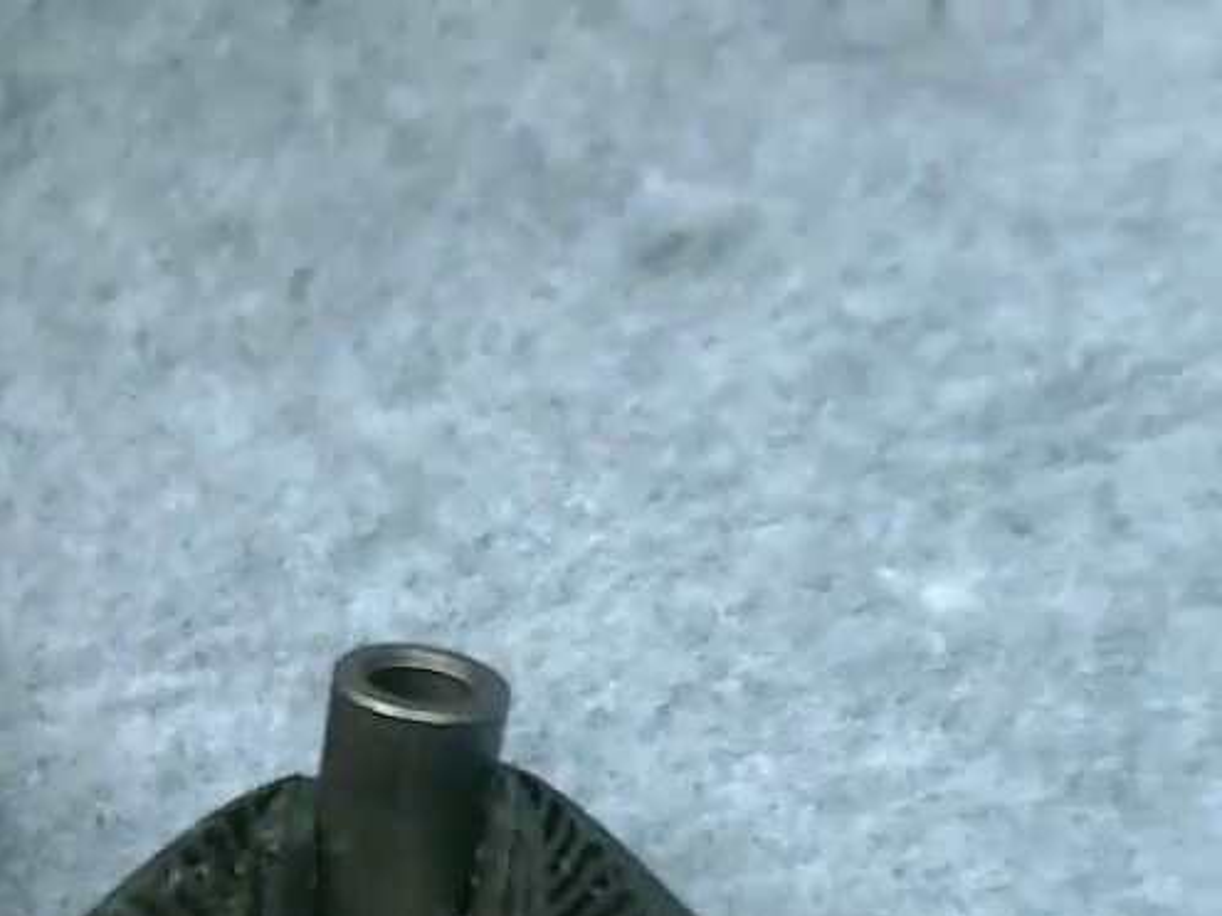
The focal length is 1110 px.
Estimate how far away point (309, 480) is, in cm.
15.6
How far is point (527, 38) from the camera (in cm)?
15.2
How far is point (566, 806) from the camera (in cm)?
11.7
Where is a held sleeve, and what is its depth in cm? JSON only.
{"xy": [396, 853], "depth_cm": 11.0}
